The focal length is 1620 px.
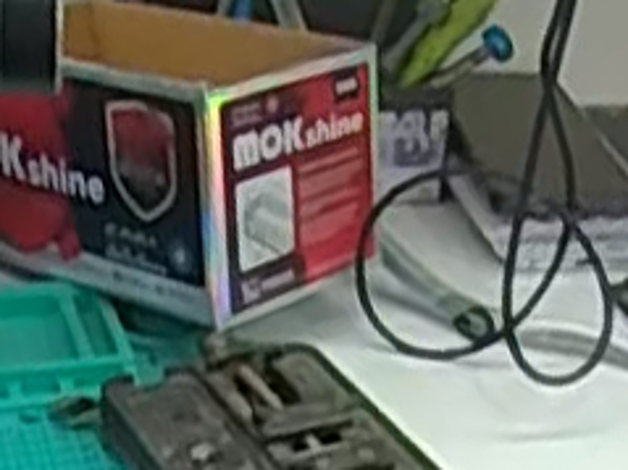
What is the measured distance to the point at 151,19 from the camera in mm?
764

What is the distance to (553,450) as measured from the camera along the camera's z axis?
0.623 meters

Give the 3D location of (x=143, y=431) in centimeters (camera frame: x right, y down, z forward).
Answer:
(-5.9, 6.8, 56.1)

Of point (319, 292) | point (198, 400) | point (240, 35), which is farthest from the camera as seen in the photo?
point (240, 35)

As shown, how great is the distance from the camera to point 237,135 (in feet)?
1.975

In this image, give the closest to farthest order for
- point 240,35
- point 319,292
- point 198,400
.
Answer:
1. point 198,400
2. point 319,292
3. point 240,35

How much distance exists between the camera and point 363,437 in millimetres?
559

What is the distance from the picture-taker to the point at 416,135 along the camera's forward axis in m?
0.791

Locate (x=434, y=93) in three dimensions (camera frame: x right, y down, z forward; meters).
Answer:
(0.059, -0.070, 0.795)

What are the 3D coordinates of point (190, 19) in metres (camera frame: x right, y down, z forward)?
(-0.056, -0.097, 0.742)

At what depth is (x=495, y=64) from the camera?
2.555ft

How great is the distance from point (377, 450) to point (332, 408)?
31 millimetres

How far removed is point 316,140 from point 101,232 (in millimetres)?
92

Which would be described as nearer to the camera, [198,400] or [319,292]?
[198,400]

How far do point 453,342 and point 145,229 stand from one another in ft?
0.461

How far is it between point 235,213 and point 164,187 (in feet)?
0.095

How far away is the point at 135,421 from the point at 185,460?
0.029 metres

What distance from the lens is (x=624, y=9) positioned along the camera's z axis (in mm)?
944

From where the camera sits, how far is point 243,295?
61.9 centimetres

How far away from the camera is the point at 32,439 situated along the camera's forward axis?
57.9 cm

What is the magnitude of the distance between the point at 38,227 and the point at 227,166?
0.110m

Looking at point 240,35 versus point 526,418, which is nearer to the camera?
point 526,418
